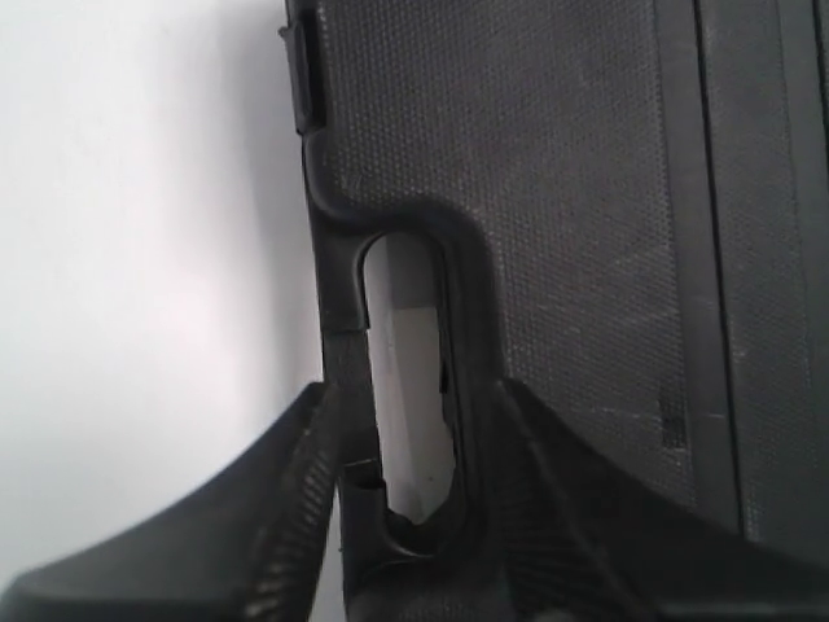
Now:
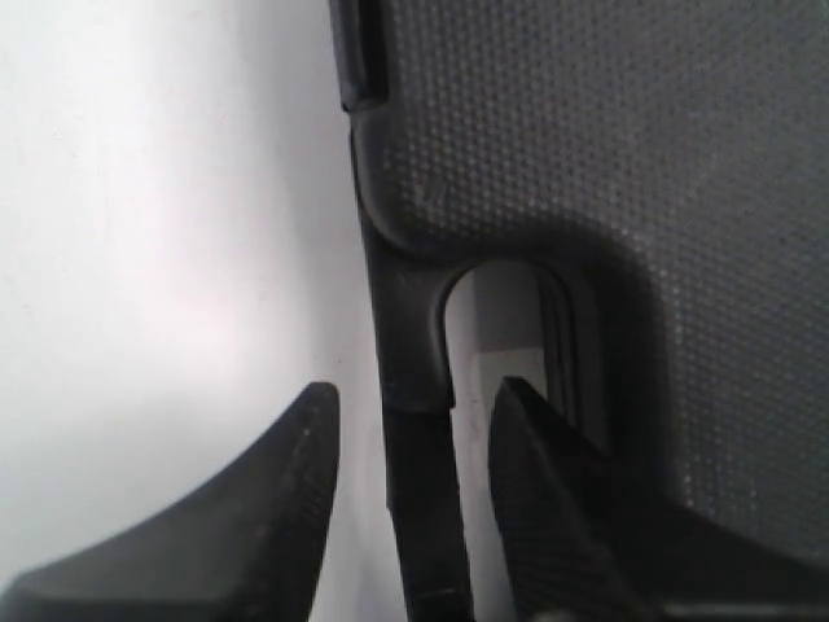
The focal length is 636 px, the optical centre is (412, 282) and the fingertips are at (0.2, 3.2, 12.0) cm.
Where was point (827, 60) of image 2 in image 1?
[582, 110]
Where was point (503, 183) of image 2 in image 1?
[395, 176]
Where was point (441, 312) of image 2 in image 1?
[361, 264]
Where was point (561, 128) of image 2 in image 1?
[429, 145]
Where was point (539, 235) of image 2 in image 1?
[417, 209]
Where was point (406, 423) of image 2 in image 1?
[336, 337]
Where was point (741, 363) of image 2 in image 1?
[539, 289]
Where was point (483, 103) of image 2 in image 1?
[382, 128]
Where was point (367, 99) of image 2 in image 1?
[313, 125]
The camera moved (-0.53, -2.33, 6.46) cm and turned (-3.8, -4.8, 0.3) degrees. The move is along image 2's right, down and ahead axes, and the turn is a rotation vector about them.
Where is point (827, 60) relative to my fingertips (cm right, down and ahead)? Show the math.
Match in image 1: (582, 110)
Lens distortion: small
Without the rotation = (582, 110) rotated by (3.8, 4.8, -0.3) degrees = (644, 57)
Disparity in x = 644 − 827 = -183 px
Pixels from centre = 644 − 412 = 232 px
Depth = (focal length × move right − pixels from centre × move ahead) / disparity = (636 × (-0.53) − 232 × 6.46) / (-183) = (-337.08 − 1498.72) / (-183) = -1835.8 / (-183) = 10.0 cm
Right of the camera = (x − centre x) × depth / focal length = (827 − 412) × 10.0 / 636 = 6.5 cm
Down from the camera = (y − centre y) × depth / focal length = (60 − 282) × 10.0 / 636 = -3.5 cm
From the fingertips = (right, down, depth) − fingertips = (6.5, -3.5, 10.0) − (0.2, 3.2, 12.0) = (6.3, -6.7, -2.0) cm
Between the fingers? no
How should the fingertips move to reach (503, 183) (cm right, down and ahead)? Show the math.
Match in image 1: (395, 176)
Lens distortion: small
Without the rotation = (395, 176) rotated by (3.8, 4.8, -0.3) degrees = (448, 132)
Disparity in x = 448 − 503 = -55 px
Pixels from centre = 448 − 412 = 36 px
Depth = (focal length × move right − pixels from centre × move ahead) / disparity = (636 × (-0.53) − 36 × 6.46) / (-55) = (-337.08 − 232.56) / (-55) = -569.64 / (-55) = 10.4 cm
Right of the camera = (x − centre x) × depth / focal length = (503 − 412) × 10.4 / 636 = 1.5 cm
Down from the camera = (y − centre y) × depth / focal length = (183 − 282) × 10.4 / 636 = -1.6 cm
From the fingertips = (right, down, depth) − fingertips = (1.5, -1.6, 10.4) − (0.2, 3.2, 12.0) = (1.3, -4.8, -1.6) cm
Between the fingers? no
